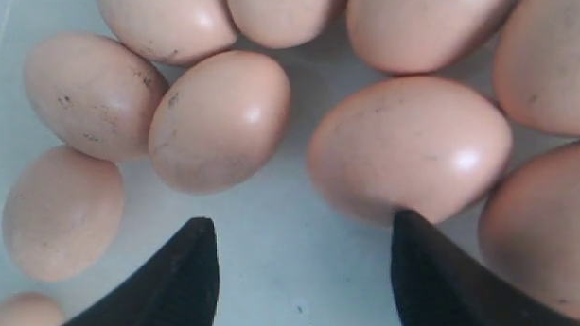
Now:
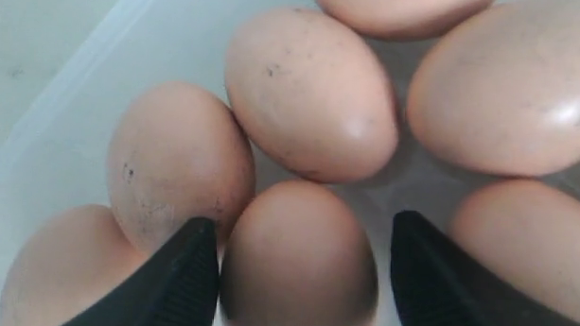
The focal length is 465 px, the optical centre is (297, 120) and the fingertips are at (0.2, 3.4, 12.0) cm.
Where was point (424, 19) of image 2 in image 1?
out of view
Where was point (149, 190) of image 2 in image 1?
[86, 112]
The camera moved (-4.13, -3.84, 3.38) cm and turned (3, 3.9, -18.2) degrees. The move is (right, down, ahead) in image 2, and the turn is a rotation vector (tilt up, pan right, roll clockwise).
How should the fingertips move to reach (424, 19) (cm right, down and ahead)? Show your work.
In image 1: out of view, so can't triangulate
Estimated depth ~ 12.1 cm
Right of the camera = (x - centre x) * depth / focal length = (424 - 297) * 12.1 / 465 = 3.3 cm
Down from the camera = (y - centre y) * depth / focal length = (19 - 120) * 12.1 / 465 = -2.6 cm
Offset = (right, down, depth) - fingertips = (3.3, -2.6, 12.1) - (0.2, 3.4, 12.0) = (3.1, -6.0, 0.1) cm
Is that point where the fingertips would close? no
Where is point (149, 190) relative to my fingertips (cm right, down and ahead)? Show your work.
In image 1: (86, 112)
Lens distortion: small
Corrected for the turn = (86, 112) rotated by (-3, -3.9, 18.2) degrees = (58, 63)
Disparity in y = 63 - 190 = -127 px
Pixels from centre = 63 - 120 = -57 px
Depth = (focal length * move down - pixels from centre * move ahead) / disparity = (465 * (-3.84) - (-57) * 3.38) / (-127) = (-1785.6 - (-192.66)) / (-127) = -1592.94 / (-127) = 12.5 cm
Right of the camera = (x - centre x) * depth / focal length = (149 - 297) * 12.5 / 465 = -4.0 cm
Down from the camera = (y - centre y) * depth / focal length = (190 - 120) * 12.5 / 465 = 1.9 cm
Offset = (right, down, depth) - fingertips = (-4.0, 1.9, 12.5) - (0.2, 3.4, 12.0) = (-4.2, -1.5, 0.5) cm
Is that point where the fingertips would close? maybe
